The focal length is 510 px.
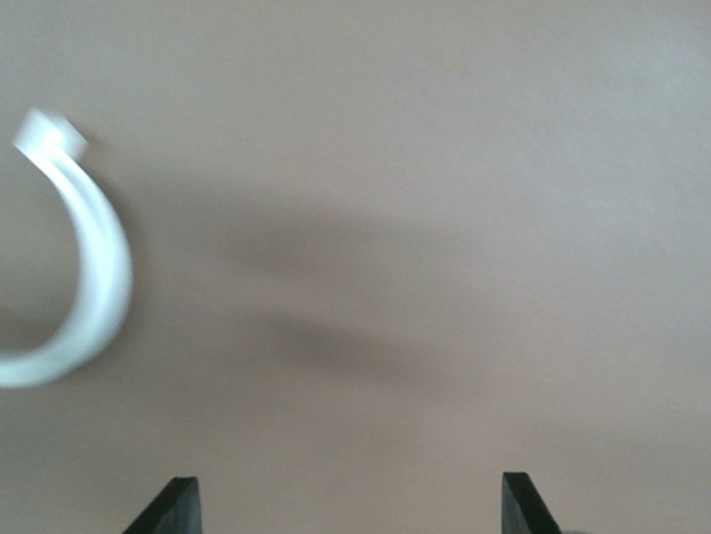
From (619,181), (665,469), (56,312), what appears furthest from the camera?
(56,312)

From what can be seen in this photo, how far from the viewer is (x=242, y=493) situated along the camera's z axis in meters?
0.356

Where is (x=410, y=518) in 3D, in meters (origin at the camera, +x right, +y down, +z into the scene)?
(0.038, 0.175, 0.344)

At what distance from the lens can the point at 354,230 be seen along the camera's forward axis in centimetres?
31.7

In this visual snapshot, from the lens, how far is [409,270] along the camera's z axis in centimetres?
31.7

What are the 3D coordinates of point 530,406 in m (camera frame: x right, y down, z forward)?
(0.114, 0.091, 0.322)

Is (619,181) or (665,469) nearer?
(619,181)

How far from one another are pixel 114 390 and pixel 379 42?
283 mm

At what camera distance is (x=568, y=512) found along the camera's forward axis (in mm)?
330

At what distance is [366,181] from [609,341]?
0.594 feet

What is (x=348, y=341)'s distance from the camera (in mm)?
329

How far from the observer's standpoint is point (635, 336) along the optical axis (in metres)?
0.307

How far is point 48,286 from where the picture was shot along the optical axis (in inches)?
13.66

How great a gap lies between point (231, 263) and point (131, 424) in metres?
0.138

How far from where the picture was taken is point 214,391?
0.346 metres

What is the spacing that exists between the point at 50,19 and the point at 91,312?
0.175m

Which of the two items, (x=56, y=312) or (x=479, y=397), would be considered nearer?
(x=479, y=397)

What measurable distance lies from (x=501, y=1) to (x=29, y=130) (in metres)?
0.293

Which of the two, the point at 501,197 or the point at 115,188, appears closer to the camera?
the point at 501,197

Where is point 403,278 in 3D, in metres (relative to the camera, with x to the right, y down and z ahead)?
(0.030, 0.007, 0.319)

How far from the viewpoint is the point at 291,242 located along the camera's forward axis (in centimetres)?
32.3

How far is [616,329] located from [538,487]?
118mm

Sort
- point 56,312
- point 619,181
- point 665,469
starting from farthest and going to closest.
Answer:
point 56,312, point 665,469, point 619,181
